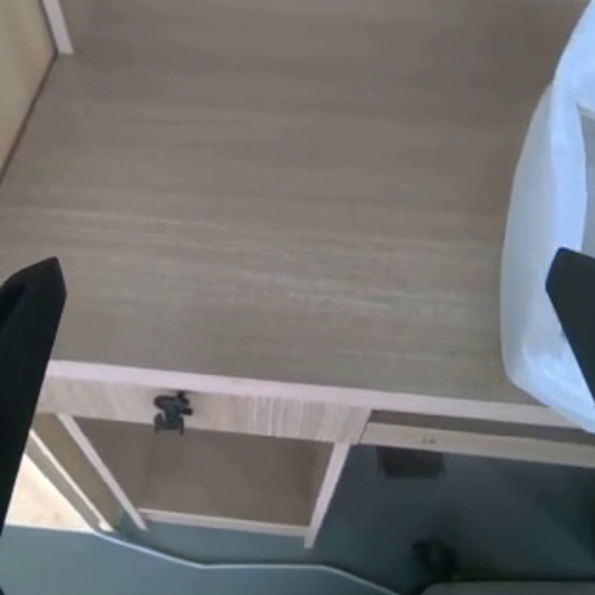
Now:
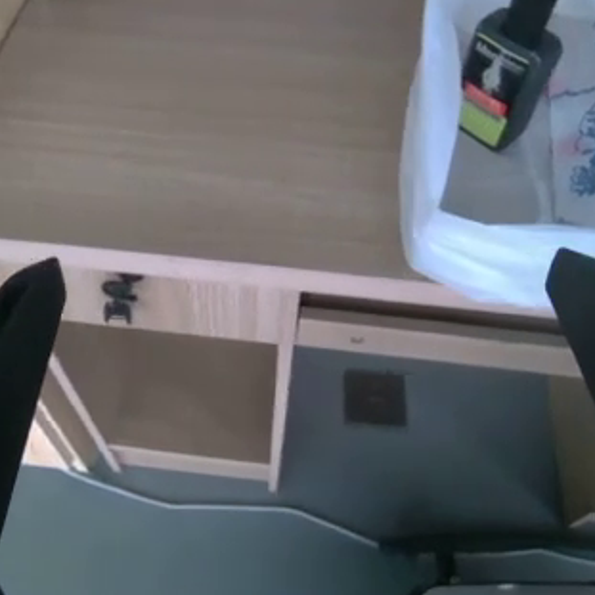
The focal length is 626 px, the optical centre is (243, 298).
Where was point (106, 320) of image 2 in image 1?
[155, 426]
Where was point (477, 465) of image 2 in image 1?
[520, 517]
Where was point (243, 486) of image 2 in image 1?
[276, 543]
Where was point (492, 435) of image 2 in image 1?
[535, 483]
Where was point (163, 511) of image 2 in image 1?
[194, 573]
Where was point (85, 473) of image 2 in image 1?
[110, 533]
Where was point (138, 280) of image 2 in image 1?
[193, 394]
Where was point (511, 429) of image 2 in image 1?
[554, 476]
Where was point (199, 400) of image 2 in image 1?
[231, 459]
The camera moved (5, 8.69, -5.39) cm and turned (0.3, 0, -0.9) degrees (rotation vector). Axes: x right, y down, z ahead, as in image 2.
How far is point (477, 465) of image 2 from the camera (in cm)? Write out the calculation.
Same point in image 1: (520, 517)
Lens distortion: small
Without the rotation = (520, 517) rotated by (-0.3, 0, 0.9) degrees = (517, 525)
Disparity in y = 525 − 465 = 60 px
Pixels from centre = 525 − 298 = 227 px
Depth = (focal length × move down − pixels from centre × move ahead) ÷ disparity = (626 × 8.69 − 227 × (-5.39)) ÷ 60 = (5439.94 − (-1223.53)) ÷ 60 = 6663.47 ÷ 60 = 111.1 cm
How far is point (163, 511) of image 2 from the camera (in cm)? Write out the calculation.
Same point in image 1: (194, 573)
Lens distortion: small
Without the rotation = (194, 573) rotated by (-0.3, 0, 0.9) degrees = (190, 576)
Disparity in y = 576 − 511 = 65 px
Pixels from centre = 576 − 298 = 278 px
Depth = (focal length × move down − pixels from centre × move ahead) ÷ disparity = (626 × 8.69 − 278 × (-5.39)) ÷ 65 = (5439.94 − (-1498.42)) ÷ 65 = 6938.36 ÷ 65 = 106.7 cm
